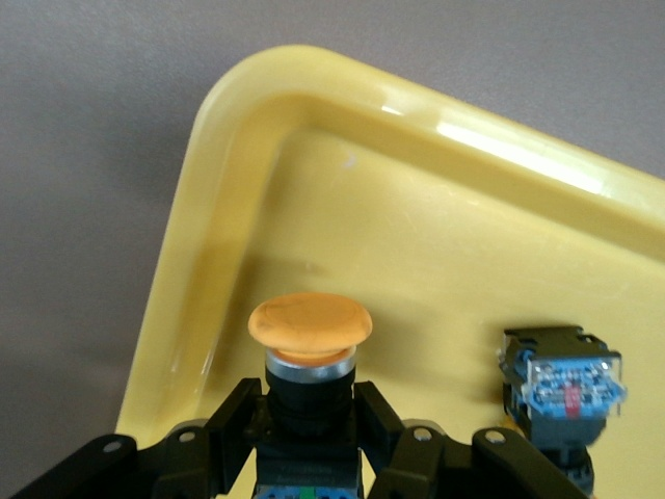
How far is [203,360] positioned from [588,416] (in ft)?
0.524

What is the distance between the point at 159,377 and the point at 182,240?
6.0cm

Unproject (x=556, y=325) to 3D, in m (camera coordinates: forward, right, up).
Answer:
(0.174, 0.096, -0.033)

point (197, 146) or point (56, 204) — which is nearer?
point (197, 146)

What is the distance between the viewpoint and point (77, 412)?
19.8cm

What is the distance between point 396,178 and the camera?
0.535 ft

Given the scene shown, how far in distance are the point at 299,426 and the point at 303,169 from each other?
96 mm

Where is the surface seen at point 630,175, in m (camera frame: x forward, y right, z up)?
(0.131, 0.097, 0.025)

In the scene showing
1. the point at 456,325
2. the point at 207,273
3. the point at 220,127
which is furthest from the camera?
the point at 456,325

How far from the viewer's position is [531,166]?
0.131 metres

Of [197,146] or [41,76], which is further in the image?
[41,76]

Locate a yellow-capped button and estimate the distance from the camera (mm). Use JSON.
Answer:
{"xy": [309, 331], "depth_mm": 121}

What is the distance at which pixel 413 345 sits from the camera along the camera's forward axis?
0.592ft

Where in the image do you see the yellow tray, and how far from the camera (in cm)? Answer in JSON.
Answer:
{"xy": [217, 187], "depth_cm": 14.1}

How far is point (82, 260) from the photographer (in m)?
0.178

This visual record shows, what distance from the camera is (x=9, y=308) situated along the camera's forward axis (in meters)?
0.186

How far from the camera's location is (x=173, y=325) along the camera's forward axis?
0.154 m

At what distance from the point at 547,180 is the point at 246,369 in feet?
0.486

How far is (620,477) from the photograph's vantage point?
191mm
